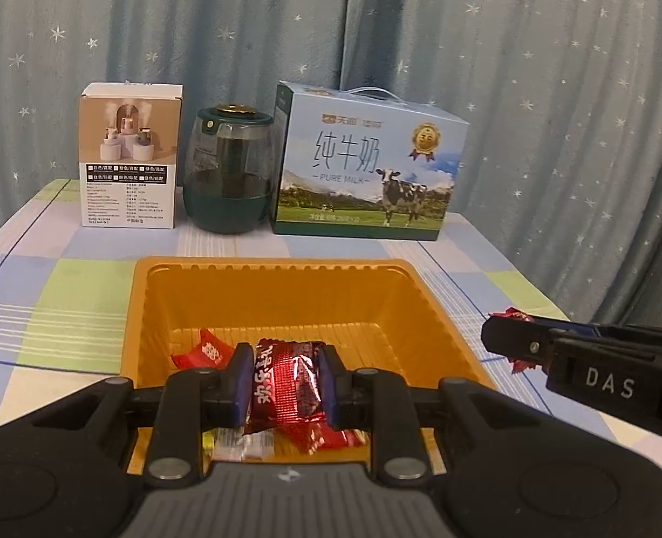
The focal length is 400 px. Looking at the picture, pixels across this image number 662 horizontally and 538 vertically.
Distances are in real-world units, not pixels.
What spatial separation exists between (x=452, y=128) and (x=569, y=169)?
64.7 cm

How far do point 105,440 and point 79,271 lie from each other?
41.4 cm

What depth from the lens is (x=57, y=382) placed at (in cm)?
27.4

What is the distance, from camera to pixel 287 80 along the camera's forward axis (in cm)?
60.0

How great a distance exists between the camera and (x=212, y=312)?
14.52 inches

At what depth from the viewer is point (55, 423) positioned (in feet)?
0.223

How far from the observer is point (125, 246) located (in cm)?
46.4

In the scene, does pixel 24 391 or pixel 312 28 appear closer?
pixel 24 391

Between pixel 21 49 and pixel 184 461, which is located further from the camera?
pixel 21 49

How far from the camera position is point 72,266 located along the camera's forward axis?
0.402 metres

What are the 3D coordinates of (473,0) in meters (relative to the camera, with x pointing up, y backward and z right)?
(0.526, -0.636, 0.301)

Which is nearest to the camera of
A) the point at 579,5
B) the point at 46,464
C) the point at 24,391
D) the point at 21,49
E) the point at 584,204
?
the point at 46,464

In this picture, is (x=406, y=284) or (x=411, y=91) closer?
(x=406, y=284)

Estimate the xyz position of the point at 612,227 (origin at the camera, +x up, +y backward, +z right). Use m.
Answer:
(0.116, -1.010, 0.868)

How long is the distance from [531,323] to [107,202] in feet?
1.669

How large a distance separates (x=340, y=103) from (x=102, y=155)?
0.318 meters

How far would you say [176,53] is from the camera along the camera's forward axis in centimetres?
59.4

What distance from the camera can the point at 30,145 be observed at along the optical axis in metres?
0.592

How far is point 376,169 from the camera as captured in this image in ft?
1.850

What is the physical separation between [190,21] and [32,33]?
302 millimetres

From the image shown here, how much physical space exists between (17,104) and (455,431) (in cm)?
83.6

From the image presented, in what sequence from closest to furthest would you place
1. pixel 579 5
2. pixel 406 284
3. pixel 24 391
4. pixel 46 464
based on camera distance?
pixel 46 464, pixel 24 391, pixel 406 284, pixel 579 5

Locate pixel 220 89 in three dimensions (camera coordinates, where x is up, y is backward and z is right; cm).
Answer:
(34.3, -69.5, -20.6)
